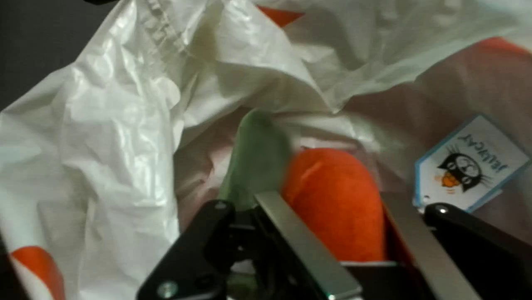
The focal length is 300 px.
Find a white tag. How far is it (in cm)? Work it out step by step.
Location: (469, 162)
Endpoints: (442, 141), (488, 201)
Apparent size = √((488 − 442)² + (201 − 141)²) = 76 px
Real size ≈ 3.7 cm
Depth = focal length × real size / apparent size = 300 × 3.7 / 76 = 14.6 cm
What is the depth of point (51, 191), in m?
0.17
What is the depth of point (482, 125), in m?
0.15
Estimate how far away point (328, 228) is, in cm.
11.2
